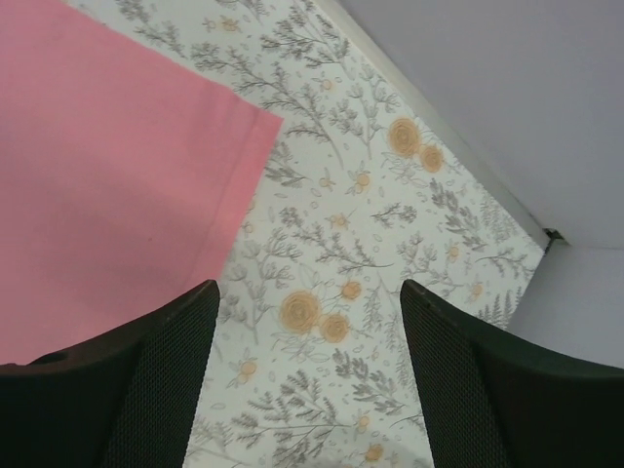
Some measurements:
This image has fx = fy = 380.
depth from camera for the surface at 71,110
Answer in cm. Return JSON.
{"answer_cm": 26.9}

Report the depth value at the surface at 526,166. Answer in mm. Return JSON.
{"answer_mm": 423}

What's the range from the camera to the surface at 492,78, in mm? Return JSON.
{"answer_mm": 348}

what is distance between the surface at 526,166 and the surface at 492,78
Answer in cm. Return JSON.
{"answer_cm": 12.4}

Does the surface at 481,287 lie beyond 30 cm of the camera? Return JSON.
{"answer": true}

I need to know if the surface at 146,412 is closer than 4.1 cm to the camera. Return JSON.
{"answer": false}

